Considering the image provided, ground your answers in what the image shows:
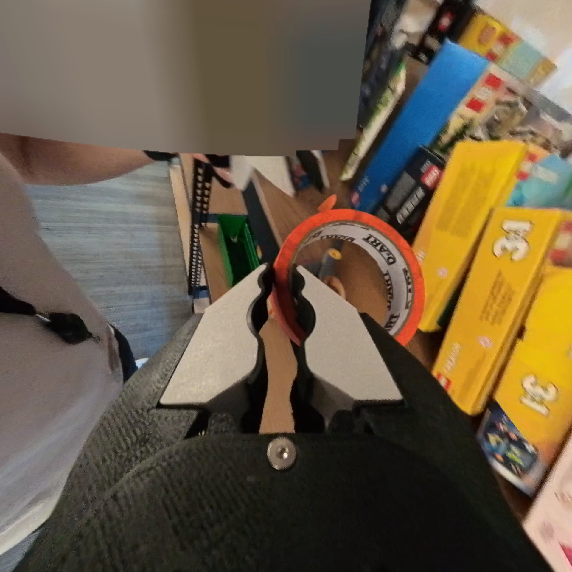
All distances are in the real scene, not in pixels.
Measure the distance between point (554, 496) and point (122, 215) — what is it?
2085mm

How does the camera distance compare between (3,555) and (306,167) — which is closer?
(306,167)

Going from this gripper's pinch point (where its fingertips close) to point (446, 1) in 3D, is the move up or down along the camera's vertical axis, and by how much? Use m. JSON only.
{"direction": "up", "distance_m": 0.476}

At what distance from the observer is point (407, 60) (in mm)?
340

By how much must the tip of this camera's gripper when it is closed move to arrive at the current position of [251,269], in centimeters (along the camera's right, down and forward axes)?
(-13.1, -5.1, 76.3)

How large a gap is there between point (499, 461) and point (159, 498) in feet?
1.029

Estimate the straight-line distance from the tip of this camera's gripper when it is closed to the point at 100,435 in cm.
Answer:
11.6

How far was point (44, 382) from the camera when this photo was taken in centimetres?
21.8

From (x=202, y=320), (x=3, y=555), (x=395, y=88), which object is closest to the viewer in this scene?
(x=202, y=320)

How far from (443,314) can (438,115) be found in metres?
0.238

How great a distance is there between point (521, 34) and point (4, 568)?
207.4 cm

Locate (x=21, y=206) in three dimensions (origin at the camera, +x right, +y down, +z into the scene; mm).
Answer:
(-237, -72, 216)

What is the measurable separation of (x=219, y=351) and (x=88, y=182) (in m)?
0.380

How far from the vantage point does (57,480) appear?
27.8 centimetres

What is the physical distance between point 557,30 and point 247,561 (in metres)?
0.932

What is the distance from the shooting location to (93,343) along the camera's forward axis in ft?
0.944

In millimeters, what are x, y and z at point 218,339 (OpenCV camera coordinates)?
(-23, 18, 83)

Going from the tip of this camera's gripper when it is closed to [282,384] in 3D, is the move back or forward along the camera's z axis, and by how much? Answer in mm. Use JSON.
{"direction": "forward", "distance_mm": 437}

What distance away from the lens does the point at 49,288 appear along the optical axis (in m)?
0.233

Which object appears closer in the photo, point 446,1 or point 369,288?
point 369,288

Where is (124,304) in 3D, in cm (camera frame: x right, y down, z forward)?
(-89.9, 10.4, 133.5)

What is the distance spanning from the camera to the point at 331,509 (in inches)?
1.68

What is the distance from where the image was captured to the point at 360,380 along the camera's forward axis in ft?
0.227

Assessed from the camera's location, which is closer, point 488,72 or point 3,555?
point 488,72

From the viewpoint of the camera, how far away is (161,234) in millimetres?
1679

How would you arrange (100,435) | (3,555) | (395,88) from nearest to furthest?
(100,435), (395,88), (3,555)

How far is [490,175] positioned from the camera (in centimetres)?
21.8
